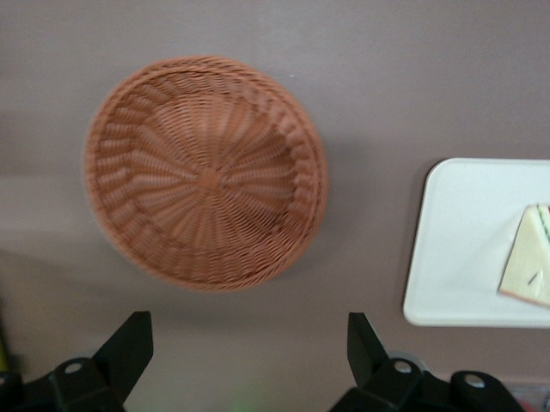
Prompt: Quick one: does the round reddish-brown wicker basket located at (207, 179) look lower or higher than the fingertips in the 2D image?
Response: In the 2D image, the round reddish-brown wicker basket located at (207, 179) appears higher than the fingertips.

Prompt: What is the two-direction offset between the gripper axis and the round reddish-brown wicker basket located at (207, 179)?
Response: The gripper should go 7.8 centimetres left and 4.6 centimetres up.

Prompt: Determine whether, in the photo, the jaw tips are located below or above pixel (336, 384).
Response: In the photo, the jaw tips are above pixel (336, 384).

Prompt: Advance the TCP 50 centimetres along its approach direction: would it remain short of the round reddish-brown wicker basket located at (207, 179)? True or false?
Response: False

